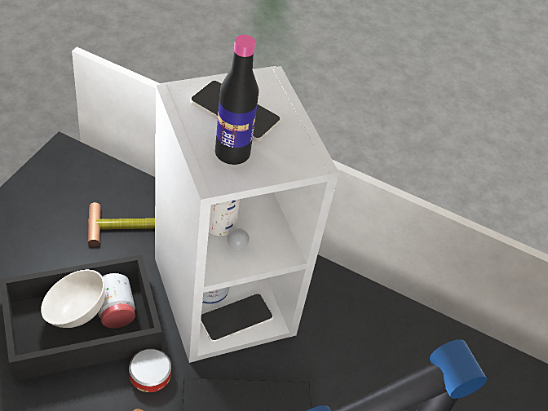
Any idea how far the bottle located at (237, 105) is from the phone located at (236, 317)?
Approximately 0.63m
what's the real distance the bowl located at (74, 299) to the can located at (150, 370)
Approximately 0.23m
So is the bowl located at (74, 299) further from the camera than 0.93m, would you say?
Yes
Distance, the surface at (162, 240) to the surface at (324, 201)?
Approximately 0.44m
Can you tell how far the surface at (227, 399) is from the camera?
Approximately 1.57m
Between the surface at (227, 399) and the surface at (484, 377), what's the distance?
Approximately 0.67m
Say how much deeper the can located at (150, 370) sits than the surface at (324, 201).
Approximately 0.21m
Could you estimate how far the bottle located at (237, 105) is from the camera?
Approximately 1.21m
